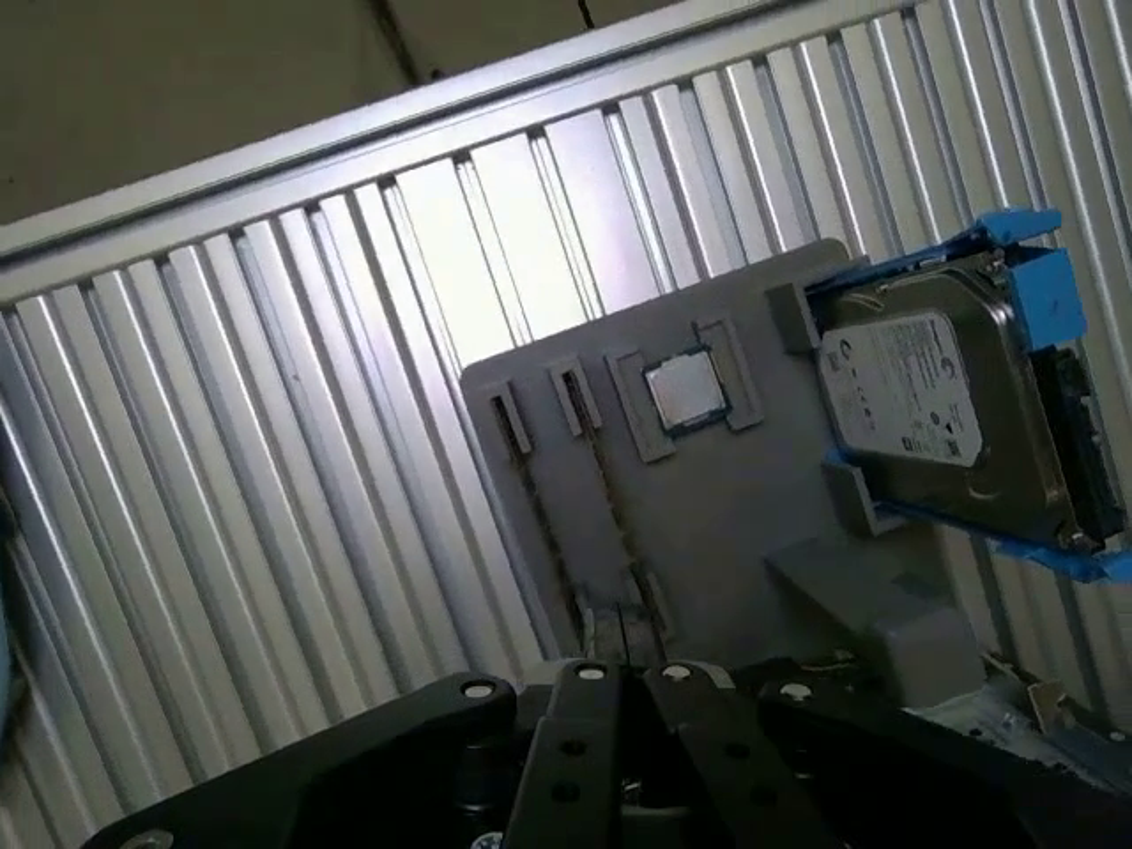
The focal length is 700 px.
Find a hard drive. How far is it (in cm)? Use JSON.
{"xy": [964, 425], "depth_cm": 24.5}
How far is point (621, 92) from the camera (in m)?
0.346
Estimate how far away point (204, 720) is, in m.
0.366
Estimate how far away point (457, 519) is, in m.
0.362
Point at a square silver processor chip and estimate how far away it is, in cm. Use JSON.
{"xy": [685, 390], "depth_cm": 34.1}
